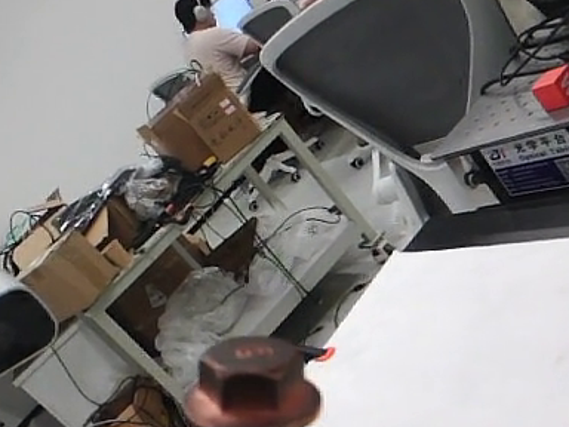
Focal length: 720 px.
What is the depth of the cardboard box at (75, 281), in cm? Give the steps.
True size ≈ 22.6 cm
Endpoints: (47, 251), (93, 300)
Apparent size = √((93 − 47)² + (300 − 251)²) = 67 px
Distance from the camera = focal length × true size / apparent size = 720 × 22.6 / 67 = 242.9 cm
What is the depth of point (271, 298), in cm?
282.1
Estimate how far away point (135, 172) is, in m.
2.741
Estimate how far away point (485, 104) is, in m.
0.919
